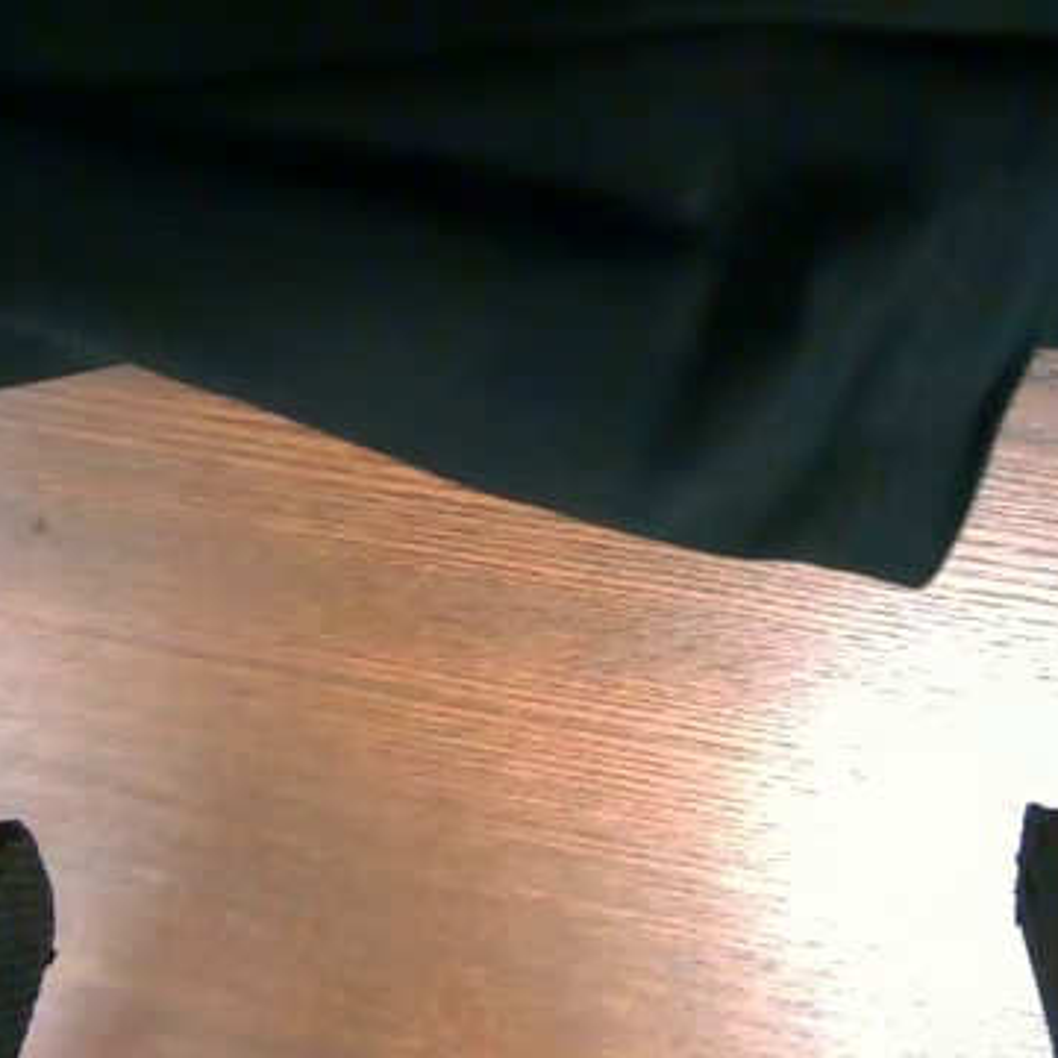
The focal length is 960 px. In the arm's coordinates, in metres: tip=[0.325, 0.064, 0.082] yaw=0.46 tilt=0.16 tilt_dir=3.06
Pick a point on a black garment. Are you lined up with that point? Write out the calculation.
Black garment: at (648, 254)
Going straight down, the gripper lands at: (568, 543)
Gap right in the picture ≈ 0.012 m
Gap up in the picture ≈ 0.053 m
Picture right, in the arm's axes = (cos(yaw), sin(yaw)) = (cos(0.46), sin(0.46)) = (0.896, 0.444)
Picture up, in the arm's axes = (-sin(yaw), cos(yaw)) = (-0.444, 0.896)
Move = gap right × picture right + gap up × picture up = 0.012 × (0.896, 0.444) + 0.053 × (-0.444, 0.896) = (-0.013, 0.053) m
New position = tip + move = (0.325, 0.064) + (-0.013, 0.053) = (0.312, 0.117) m
Length of the move = √((-0.013)² + 0.053²) = 0.055 m
Lined up (within 0.02 m)? 0.055 ≥ 0.02, so no
